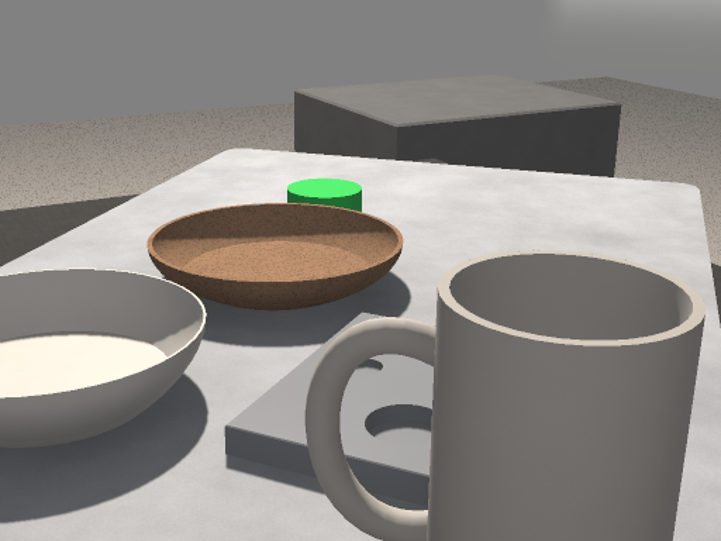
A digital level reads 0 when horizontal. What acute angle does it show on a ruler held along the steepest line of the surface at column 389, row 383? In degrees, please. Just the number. 0
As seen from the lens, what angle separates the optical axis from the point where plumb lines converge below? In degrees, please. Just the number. 70
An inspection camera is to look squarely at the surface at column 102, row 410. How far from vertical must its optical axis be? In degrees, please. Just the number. 59
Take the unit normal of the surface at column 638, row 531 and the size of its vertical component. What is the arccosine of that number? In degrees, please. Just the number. 90
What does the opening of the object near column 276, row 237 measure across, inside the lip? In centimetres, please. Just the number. 13.3
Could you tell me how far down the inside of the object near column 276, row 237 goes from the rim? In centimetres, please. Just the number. 1.9
